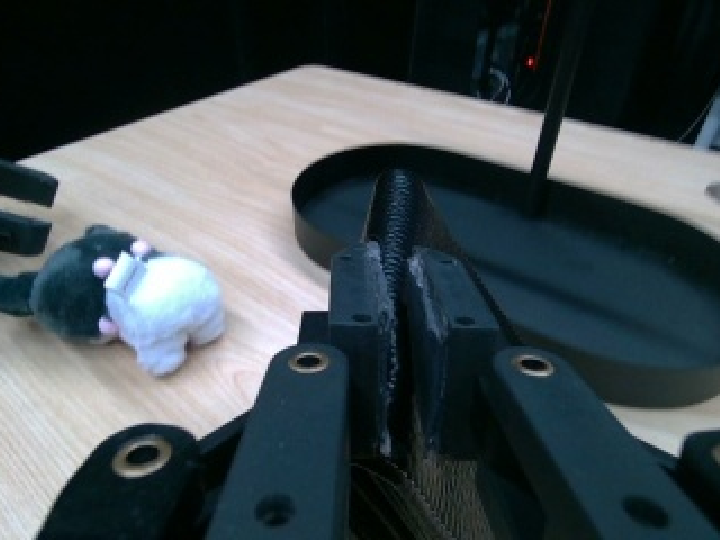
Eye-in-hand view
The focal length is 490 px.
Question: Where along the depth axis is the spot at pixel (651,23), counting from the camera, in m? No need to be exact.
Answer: 1.4

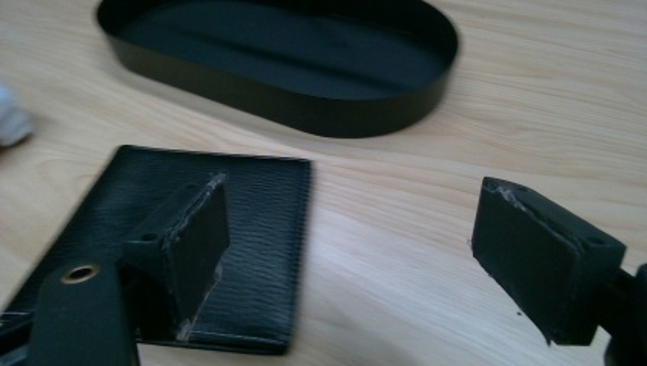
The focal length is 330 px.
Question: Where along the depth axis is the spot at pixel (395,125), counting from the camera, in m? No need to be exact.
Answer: 0.2

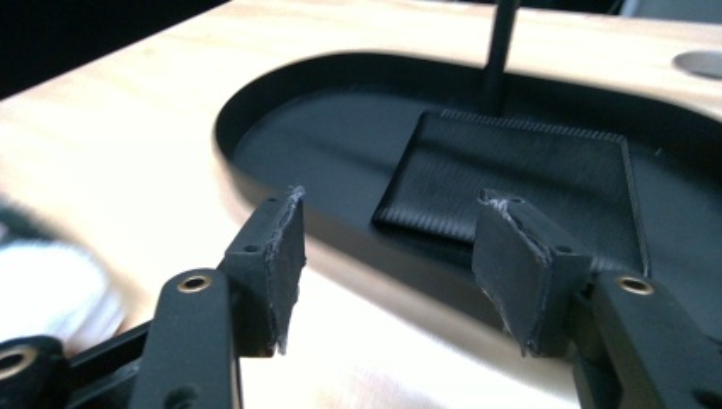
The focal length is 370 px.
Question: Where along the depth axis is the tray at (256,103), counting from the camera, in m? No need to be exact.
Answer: 0.3

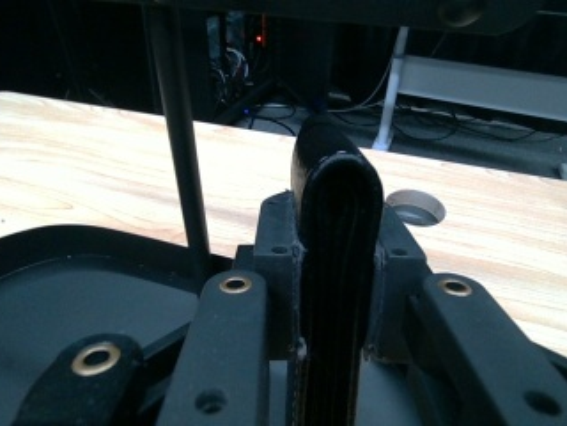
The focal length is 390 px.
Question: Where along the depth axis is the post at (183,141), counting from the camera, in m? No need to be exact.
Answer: 0.2

